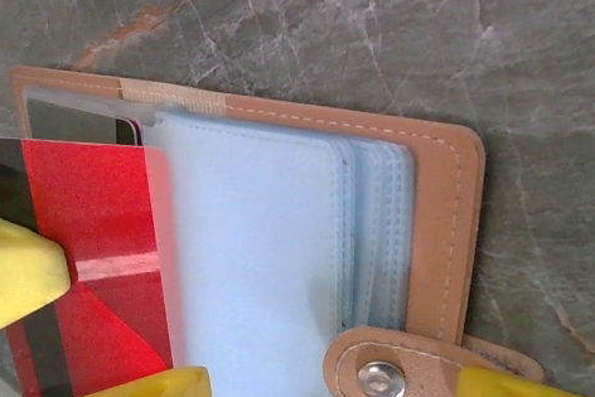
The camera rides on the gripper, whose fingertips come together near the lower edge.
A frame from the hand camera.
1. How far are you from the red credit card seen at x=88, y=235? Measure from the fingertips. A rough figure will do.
3 inches
